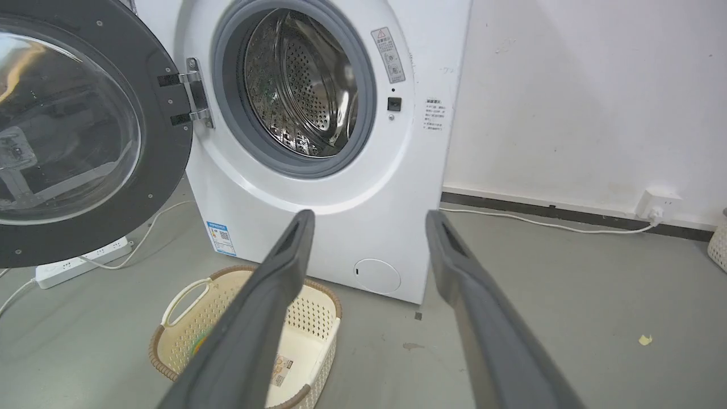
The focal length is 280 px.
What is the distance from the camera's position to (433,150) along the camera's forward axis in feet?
1.51

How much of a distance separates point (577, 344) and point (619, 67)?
736 mm

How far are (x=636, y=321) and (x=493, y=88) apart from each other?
0.73 m

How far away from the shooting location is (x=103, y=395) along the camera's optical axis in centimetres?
51.0

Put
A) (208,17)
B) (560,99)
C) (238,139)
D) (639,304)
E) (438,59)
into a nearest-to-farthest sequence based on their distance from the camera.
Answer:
(438,59) < (208,17) < (238,139) < (639,304) < (560,99)

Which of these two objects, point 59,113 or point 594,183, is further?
point 594,183

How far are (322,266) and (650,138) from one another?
40.20 inches

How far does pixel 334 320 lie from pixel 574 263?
74.6 centimetres

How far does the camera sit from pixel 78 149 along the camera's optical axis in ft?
1.44

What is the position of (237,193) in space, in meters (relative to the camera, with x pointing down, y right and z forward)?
(-0.021, -0.300, 0.660)

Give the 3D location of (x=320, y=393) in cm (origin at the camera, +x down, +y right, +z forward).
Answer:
(34.5, -7.8, 49.5)

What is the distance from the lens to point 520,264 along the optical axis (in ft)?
2.68

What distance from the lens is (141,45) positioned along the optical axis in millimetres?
456

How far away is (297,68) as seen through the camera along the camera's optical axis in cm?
82.1

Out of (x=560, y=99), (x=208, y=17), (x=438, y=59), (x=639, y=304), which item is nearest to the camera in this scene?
(x=438, y=59)

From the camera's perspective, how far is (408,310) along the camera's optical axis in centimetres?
68.8

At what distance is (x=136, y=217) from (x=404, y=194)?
1.733 ft

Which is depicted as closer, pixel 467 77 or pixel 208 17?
pixel 208 17

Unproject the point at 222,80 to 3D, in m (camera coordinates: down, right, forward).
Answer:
(-0.241, -0.278, 0.546)

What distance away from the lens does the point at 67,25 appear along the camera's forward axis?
1.243 feet

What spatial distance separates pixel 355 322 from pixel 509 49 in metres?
0.86

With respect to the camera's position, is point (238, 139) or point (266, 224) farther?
point (266, 224)

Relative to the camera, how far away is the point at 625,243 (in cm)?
88.3
